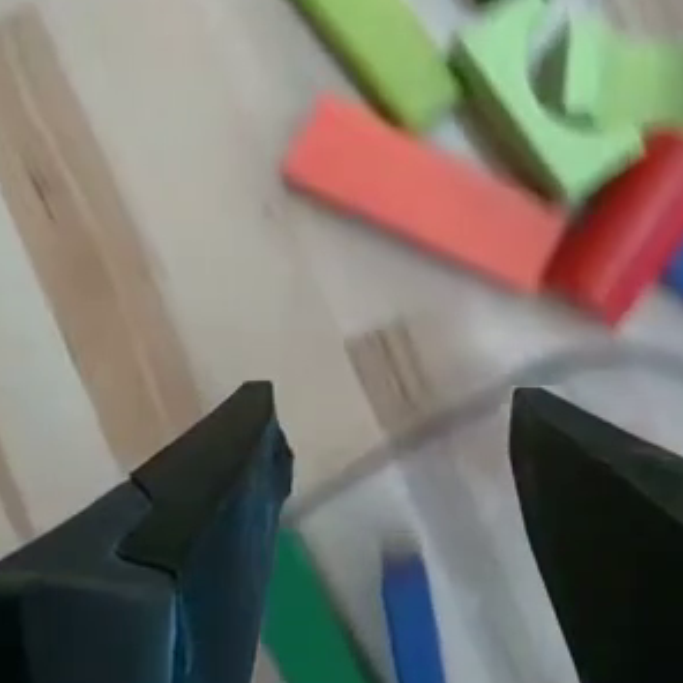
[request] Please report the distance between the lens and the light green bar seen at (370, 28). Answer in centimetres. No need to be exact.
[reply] about 24 cm
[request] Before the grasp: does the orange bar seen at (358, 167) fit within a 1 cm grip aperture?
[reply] no
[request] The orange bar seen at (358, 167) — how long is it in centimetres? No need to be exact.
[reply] about 9 cm
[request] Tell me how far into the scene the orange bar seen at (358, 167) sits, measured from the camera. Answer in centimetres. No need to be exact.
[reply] about 24 cm
